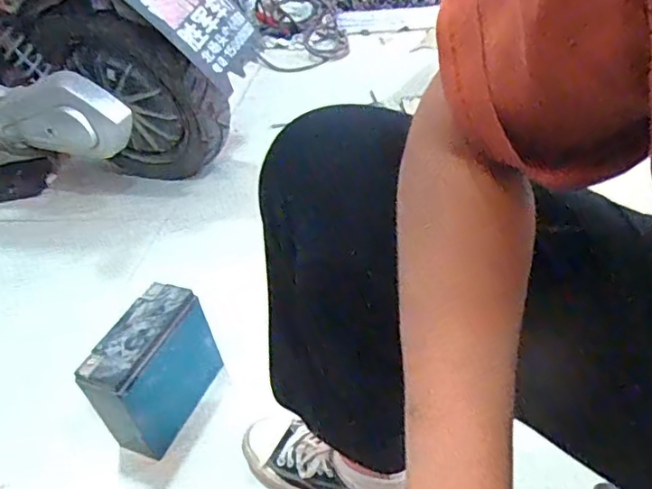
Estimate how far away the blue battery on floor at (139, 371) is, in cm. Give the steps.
Edge pixels: (204, 313), (106, 426)
Real size: about 20.9 cm
Size in pixels = sqrt((204 - 106)^2 + (426 - 313)^2) = 150 px
Focal length: about 580 px
Depth = focal length * real size / size in pixels = 580 * 20.9 / 150 = 80.8 cm
